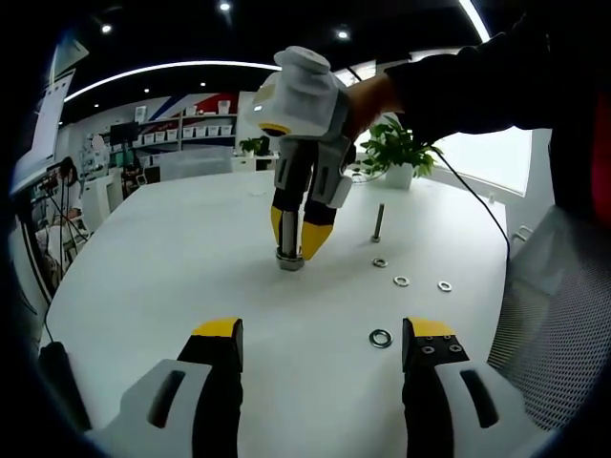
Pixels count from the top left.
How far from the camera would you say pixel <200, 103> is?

142.3in

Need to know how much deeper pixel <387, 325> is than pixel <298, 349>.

1.0in

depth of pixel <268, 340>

5.3in

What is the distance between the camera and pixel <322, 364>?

4.7in

